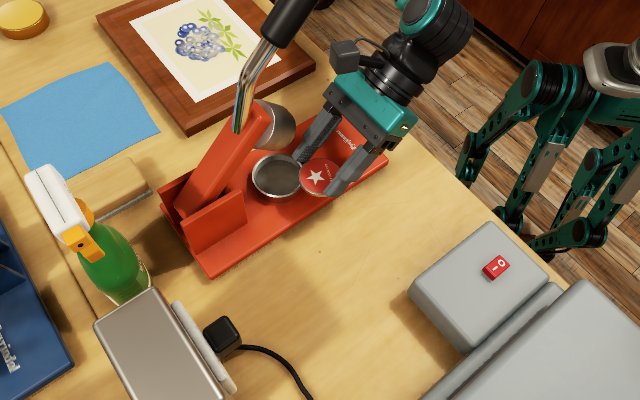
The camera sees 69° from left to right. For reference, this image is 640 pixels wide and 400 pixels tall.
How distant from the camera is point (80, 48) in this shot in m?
0.770

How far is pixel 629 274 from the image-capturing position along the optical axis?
5.259 ft

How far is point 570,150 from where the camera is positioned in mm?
1860

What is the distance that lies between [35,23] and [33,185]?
0.524 meters

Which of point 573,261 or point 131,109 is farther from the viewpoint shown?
point 573,261

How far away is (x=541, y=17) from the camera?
5.920ft

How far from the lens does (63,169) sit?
651 millimetres

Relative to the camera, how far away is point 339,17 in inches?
86.00

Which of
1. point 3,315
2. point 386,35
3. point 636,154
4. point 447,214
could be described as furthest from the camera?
point 386,35

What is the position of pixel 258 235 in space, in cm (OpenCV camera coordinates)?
(-7.9, 4.6, 59.7)

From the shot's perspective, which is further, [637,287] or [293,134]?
[637,287]

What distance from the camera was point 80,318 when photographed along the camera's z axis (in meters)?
0.552

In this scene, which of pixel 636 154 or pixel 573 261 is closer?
pixel 636 154

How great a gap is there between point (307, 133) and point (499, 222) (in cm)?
29.9

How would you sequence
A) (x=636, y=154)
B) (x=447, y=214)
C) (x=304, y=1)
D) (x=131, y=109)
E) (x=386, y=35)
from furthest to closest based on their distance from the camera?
(x=386, y=35) > (x=636, y=154) > (x=131, y=109) > (x=447, y=214) > (x=304, y=1)

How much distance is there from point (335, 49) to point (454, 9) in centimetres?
13.0

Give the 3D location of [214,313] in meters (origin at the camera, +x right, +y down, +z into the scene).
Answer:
(-0.128, 0.138, 0.563)

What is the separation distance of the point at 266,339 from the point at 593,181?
115.6cm

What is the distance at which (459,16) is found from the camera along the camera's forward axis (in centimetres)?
46.9

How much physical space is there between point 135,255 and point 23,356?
0.163 metres

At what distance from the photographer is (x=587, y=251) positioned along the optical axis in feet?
5.376

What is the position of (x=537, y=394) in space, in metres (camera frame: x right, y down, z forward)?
(0.202, 0.180, 0.431)

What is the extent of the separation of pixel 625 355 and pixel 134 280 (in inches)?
19.91
